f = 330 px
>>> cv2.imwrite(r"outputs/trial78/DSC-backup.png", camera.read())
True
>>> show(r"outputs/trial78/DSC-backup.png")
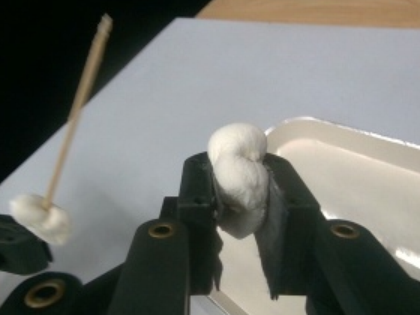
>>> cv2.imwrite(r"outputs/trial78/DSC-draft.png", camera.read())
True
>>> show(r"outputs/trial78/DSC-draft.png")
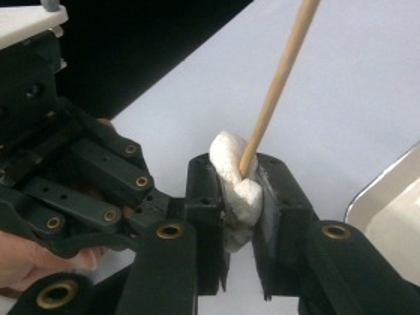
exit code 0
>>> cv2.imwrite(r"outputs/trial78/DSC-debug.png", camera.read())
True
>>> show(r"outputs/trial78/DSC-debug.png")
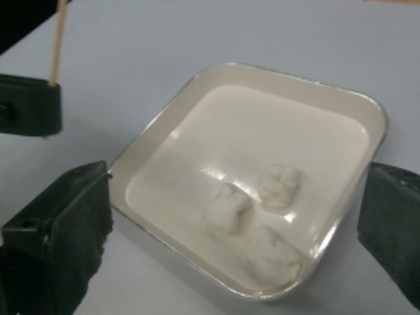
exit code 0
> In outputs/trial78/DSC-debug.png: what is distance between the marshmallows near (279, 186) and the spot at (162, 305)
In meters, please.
0.097 metres
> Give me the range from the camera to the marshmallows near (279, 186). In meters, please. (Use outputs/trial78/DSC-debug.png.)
0.199 metres
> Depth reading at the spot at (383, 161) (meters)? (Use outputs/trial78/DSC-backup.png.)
0.222 metres
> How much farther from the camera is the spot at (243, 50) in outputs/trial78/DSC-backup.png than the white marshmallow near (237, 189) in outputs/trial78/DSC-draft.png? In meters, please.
0.299 metres
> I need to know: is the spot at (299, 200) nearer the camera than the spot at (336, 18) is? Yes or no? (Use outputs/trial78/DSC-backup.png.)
Yes
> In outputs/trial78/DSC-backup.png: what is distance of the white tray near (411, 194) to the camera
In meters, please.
0.202 metres
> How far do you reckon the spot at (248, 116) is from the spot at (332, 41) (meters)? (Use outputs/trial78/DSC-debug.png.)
0.105 metres
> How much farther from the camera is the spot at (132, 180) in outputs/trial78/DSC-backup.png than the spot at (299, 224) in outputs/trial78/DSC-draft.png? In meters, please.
0.254 metres
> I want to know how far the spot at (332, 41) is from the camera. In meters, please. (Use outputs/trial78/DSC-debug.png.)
0.281 metres
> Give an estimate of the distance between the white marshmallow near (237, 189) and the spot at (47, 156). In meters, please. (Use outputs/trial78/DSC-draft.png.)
0.095 metres
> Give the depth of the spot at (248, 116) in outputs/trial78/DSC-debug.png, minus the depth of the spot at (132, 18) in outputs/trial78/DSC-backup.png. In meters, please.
-0.567 metres
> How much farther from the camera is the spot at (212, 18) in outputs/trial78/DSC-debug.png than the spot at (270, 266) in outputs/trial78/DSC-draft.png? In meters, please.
0.273 metres
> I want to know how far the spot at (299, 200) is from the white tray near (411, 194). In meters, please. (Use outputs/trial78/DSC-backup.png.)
0.162 metres
